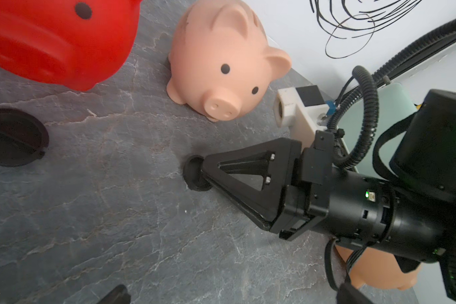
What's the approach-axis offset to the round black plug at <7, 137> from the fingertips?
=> Roughly 6cm ahead of the tips.
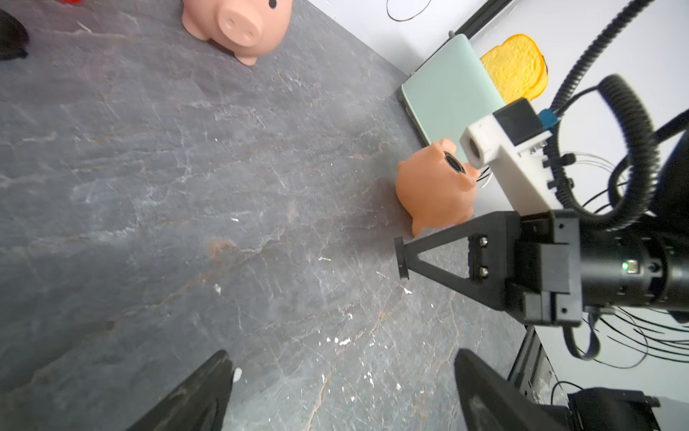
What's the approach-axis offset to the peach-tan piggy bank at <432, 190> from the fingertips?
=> Roughly 24cm ahead of the tips.
